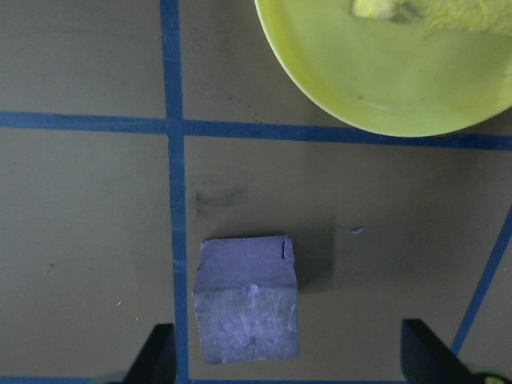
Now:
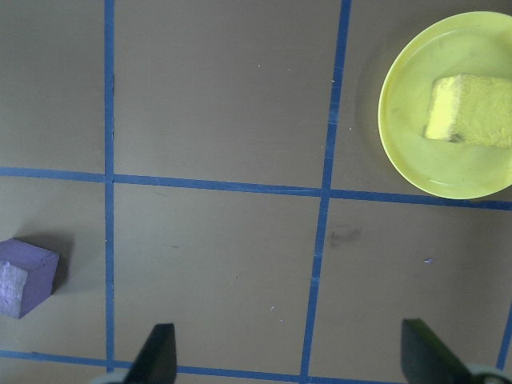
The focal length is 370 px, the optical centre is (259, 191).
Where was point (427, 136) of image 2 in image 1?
[356, 11]
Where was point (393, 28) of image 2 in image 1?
out of view
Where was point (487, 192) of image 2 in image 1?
[464, 123]
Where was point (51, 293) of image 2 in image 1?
out of view
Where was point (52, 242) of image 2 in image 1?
out of view
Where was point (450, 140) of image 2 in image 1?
[393, 17]
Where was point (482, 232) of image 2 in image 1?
[446, 186]
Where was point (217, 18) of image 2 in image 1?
out of view
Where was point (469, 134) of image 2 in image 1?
[435, 2]
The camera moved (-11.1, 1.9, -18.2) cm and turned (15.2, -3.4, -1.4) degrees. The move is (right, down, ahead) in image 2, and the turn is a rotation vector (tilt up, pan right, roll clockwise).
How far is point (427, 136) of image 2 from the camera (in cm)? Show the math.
In image 1: (356, 11)
Lens distortion: small
Without the rotation = (356, 11) rotated by (-15.2, 3.4, 1.4) degrees = (374, 121)
Disparity in x = 374 - 427 = -53 px
Pixels from centre = 374 - 259 = 115 px
Depth = (focal length * move right - pixels from centre * move ahead) / disparity = (370 * (-11.1) - 115 * (-18.2)) / (-53) = (-4107 - (-2093)) / (-53) = -2014 / (-53) = 38.0 cm
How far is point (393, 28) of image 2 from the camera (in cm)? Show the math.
In image 1: out of view, so can't triangulate
Depth: about 37.5 cm
